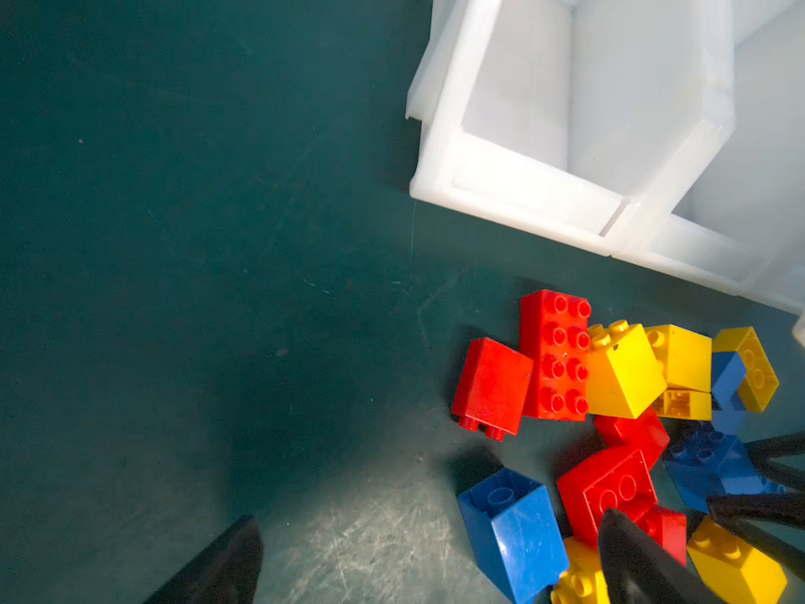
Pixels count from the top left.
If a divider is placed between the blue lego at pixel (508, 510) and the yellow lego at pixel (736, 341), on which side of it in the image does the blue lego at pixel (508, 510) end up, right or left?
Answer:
left
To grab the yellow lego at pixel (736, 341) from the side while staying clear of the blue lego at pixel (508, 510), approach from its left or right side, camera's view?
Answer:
right
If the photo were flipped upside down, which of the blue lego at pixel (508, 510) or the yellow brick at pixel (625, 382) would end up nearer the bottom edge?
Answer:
the yellow brick
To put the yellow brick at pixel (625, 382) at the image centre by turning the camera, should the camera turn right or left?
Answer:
right
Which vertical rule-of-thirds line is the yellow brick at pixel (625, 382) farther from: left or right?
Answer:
left
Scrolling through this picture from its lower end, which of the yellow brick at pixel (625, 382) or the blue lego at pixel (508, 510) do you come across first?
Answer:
the blue lego
